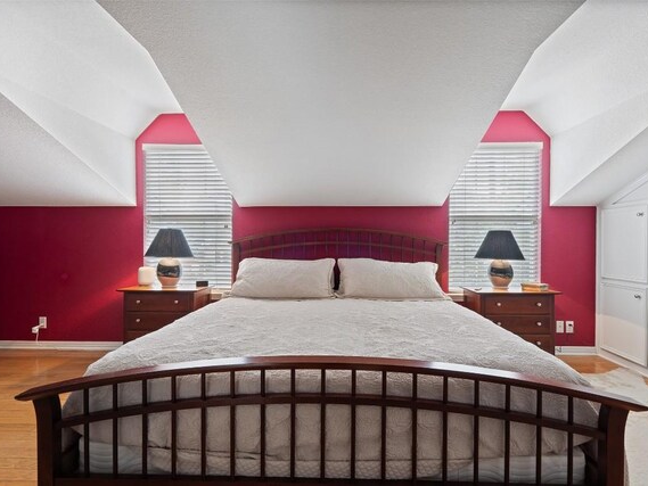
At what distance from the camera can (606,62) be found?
2342mm

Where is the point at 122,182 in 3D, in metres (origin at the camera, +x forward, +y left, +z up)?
(3.43, 2.00, 0.60)

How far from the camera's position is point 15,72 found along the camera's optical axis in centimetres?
236

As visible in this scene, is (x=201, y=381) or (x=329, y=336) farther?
(x=329, y=336)

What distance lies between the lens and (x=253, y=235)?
3.54 meters

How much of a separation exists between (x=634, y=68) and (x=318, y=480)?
316cm

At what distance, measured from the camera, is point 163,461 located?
1220mm

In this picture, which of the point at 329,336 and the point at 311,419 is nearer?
the point at 311,419

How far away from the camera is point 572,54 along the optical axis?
2.32 m

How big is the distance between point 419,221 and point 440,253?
0.39m

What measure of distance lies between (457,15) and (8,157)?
353 centimetres

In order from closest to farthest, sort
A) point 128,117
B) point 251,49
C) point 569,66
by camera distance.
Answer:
point 251,49
point 569,66
point 128,117

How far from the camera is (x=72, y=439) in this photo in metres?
1.29

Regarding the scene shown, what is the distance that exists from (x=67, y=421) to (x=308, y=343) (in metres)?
0.92

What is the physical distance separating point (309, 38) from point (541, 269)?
308 cm

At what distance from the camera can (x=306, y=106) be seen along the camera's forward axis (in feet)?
7.90

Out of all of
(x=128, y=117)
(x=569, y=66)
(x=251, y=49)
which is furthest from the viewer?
(x=128, y=117)

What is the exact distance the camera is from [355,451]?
1.17 meters

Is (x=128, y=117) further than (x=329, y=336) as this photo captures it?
Yes

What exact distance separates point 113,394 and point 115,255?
112 inches

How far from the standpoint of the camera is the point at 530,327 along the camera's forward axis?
287cm

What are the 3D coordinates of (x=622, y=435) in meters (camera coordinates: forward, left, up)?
(1.07, -0.97, -0.63)

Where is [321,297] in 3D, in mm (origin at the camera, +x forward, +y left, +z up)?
(2840, 15, -460)
